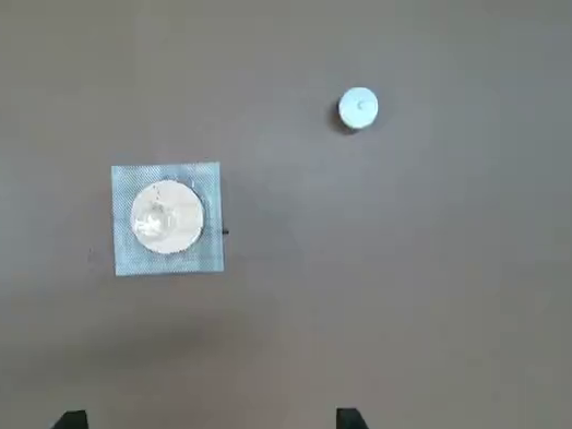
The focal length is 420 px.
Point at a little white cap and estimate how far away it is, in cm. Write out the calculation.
Location: (358, 106)
Edge pixels: (358, 87), (358, 129)
Size in pixels = 129 - 87 = 42 px
Actual size ≈ 5.3 cm
Depth = focal length · actual size / size in pixels = 420 · 5.3 / 42 = 53.0 cm
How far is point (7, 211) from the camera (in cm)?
61.5
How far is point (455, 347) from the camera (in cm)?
62.6
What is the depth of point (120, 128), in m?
0.598
